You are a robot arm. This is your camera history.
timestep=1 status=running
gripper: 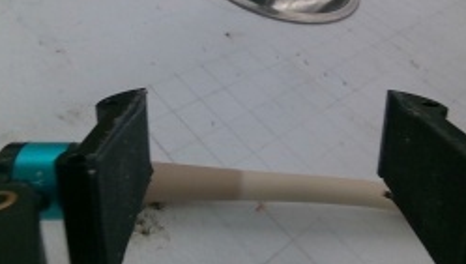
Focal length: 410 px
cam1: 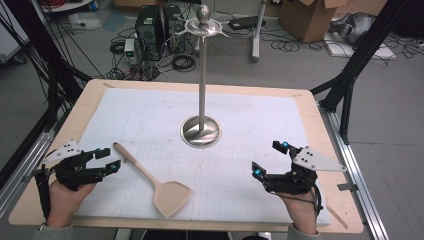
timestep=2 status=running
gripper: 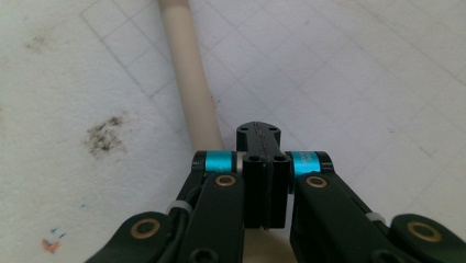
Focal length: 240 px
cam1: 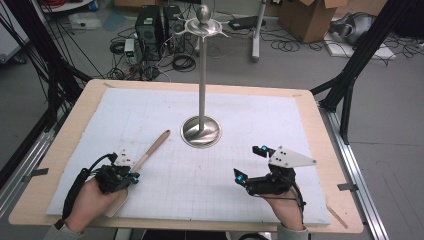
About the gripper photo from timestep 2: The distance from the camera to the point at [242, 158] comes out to 7.8 centimetres.
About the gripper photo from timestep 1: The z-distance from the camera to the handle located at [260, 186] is 19.0 centimetres.
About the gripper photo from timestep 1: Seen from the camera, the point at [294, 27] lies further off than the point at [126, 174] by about 23.1 centimetres.
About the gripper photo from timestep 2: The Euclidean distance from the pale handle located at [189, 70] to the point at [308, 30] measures 6.7 centimetres.
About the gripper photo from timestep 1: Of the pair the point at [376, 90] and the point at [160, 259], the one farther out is the point at [376, 90].
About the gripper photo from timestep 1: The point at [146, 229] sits 18.1 centimetres from the camera.
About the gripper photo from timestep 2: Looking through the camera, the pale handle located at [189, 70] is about 12.1 centimetres away.
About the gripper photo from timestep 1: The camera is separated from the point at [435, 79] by 30.3 centimetres.
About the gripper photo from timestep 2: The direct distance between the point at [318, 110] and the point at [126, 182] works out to 9.9 centimetres.
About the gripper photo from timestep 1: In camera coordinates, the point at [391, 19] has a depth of 35.6 centimetres.
